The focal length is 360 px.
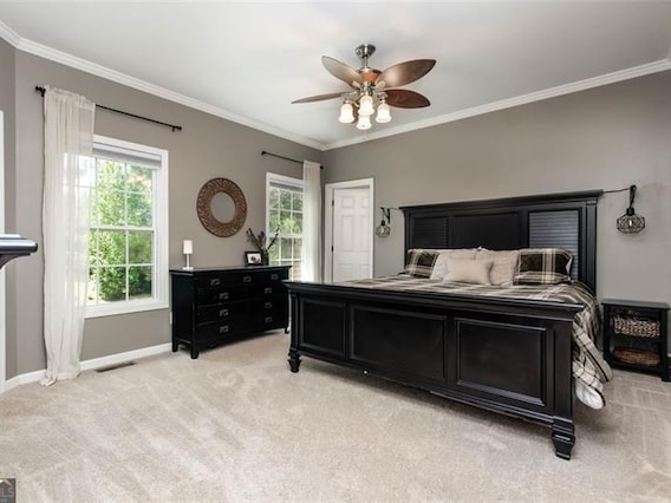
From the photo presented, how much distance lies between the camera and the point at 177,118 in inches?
154

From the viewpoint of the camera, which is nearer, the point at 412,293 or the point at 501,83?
the point at 412,293

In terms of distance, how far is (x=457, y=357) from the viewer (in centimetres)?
240

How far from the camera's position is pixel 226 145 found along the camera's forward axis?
4.42 meters

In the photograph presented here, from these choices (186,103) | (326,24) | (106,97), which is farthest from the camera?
(186,103)

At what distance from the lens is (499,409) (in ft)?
7.31

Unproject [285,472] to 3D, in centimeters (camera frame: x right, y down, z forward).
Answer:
(-25, 111, 179)

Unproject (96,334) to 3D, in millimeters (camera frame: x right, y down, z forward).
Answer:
(-2256, 783, 3290)

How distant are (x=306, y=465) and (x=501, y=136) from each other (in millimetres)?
3978

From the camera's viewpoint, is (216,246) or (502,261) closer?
(502,261)

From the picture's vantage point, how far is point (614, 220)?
11.8 feet

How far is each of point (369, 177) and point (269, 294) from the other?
2.28 m

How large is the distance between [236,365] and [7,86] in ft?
9.65

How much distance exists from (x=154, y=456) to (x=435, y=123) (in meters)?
4.52

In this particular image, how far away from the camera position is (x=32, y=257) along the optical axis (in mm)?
2872

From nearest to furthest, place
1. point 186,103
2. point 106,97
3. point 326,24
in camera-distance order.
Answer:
point 326,24 < point 106,97 < point 186,103

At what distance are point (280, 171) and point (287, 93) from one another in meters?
1.42

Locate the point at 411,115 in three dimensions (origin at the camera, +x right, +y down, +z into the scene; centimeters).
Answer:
(94, -171, 454)

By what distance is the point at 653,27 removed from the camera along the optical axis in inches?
112

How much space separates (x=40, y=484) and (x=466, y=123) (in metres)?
4.91

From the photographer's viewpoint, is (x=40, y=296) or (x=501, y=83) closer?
(x=40, y=296)

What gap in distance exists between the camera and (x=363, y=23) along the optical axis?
2663mm

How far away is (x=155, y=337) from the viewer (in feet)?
12.3
